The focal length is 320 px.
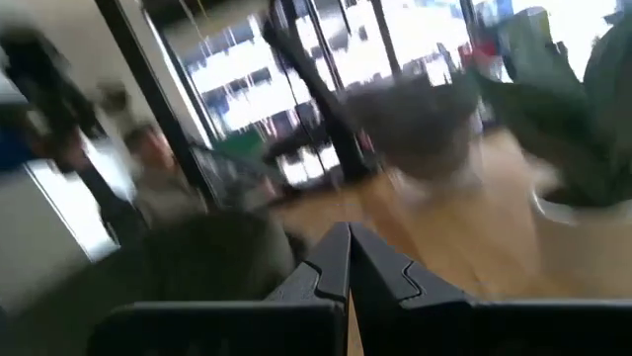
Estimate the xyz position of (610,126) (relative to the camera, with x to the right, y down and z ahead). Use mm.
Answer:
(221, -41, 240)

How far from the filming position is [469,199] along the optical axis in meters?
0.492

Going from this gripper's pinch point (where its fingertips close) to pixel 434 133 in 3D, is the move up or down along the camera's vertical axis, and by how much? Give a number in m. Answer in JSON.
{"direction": "up", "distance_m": 0.087}

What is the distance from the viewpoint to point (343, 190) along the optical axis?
0.732 metres

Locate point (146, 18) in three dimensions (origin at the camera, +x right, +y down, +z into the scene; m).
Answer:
(-1.774, -1.638, 3.211)

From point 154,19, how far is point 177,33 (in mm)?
254

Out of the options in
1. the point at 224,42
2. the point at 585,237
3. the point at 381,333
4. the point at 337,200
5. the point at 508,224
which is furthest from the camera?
the point at 224,42

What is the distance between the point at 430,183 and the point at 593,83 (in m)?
0.299

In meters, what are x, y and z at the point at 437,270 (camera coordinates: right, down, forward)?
(0.136, 0.106, 0.371)

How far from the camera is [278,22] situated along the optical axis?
0.718 m

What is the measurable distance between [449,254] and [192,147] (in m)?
0.611

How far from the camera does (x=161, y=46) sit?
329.7cm

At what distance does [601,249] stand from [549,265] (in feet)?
0.176

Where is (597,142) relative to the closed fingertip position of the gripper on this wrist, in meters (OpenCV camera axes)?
(0.207, -0.047, 0.138)

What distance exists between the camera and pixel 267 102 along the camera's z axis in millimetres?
3430

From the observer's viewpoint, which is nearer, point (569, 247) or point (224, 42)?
point (569, 247)

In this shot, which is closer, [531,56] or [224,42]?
[531,56]

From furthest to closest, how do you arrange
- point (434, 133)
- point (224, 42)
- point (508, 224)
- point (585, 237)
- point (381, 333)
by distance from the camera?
1. point (224, 42)
2. point (434, 133)
3. point (508, 224)
4. point (585, 237)
5. point (381, 333)

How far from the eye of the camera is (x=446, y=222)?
1.499ft

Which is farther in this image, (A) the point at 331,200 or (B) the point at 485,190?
(A) the point at 331,200

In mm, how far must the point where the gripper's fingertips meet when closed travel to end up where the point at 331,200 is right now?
591

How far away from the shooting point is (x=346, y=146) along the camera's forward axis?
0.741 metres

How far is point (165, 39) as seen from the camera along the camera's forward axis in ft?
10.715

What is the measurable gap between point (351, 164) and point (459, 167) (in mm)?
289

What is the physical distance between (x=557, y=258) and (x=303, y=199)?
21.53 inches

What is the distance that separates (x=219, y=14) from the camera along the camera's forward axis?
317.7cm

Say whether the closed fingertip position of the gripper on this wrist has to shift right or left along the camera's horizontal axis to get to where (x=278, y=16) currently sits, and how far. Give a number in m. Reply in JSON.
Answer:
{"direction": "left", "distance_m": 0.106}
